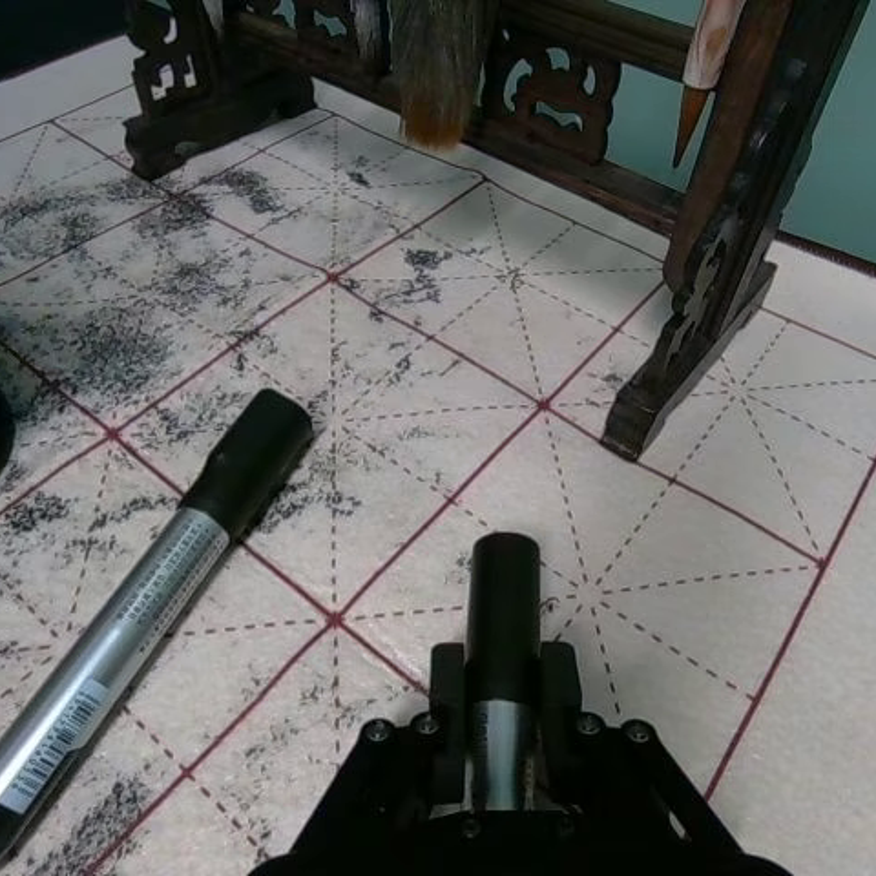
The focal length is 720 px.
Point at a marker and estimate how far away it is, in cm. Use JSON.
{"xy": [260, 451], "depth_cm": 20.9}
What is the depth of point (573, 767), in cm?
14.1
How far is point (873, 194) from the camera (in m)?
0.30
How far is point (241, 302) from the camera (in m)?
0.27
